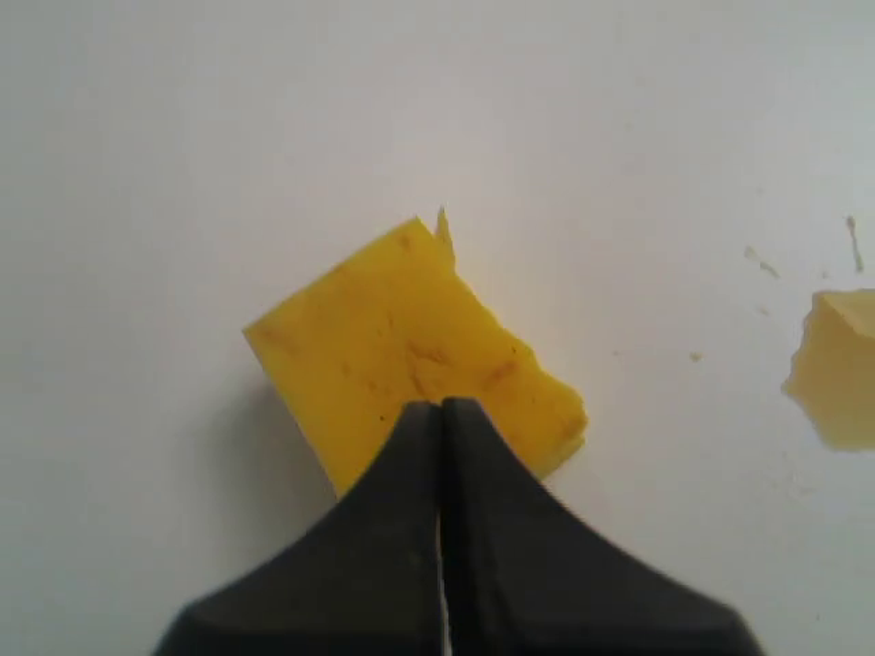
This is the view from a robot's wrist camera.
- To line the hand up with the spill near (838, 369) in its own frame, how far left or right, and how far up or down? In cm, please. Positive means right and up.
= (18.2, -6.8)
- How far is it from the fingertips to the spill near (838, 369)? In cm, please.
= 26.4
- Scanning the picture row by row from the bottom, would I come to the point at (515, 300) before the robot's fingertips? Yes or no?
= no
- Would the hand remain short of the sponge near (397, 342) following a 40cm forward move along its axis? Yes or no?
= no
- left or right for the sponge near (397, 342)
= left
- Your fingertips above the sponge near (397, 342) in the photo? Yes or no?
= no
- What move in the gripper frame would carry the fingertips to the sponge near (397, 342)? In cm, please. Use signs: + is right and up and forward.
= (-1.8, -4.5, 15.8)
